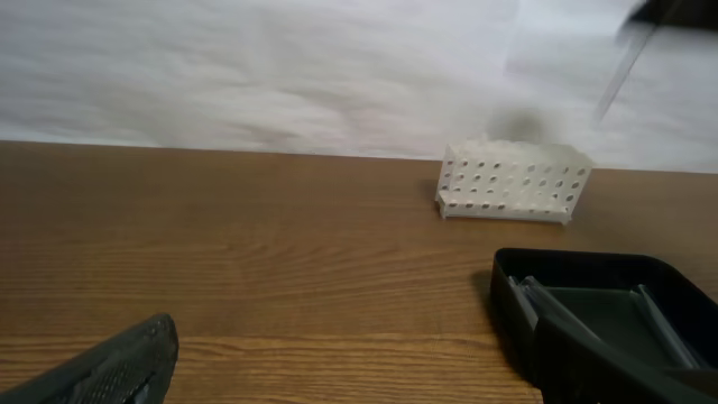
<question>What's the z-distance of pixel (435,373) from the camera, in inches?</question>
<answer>11.2 inches</answer>
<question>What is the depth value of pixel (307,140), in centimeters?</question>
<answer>62.2 centimeters</answer>
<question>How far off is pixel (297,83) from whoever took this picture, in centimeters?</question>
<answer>57.3 centimeters</answer>
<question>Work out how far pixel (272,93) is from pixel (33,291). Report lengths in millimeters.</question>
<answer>394 millimeters</answer>
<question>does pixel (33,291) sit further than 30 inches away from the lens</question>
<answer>nope</answer>
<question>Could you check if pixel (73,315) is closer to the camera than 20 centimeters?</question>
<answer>nope</answer>
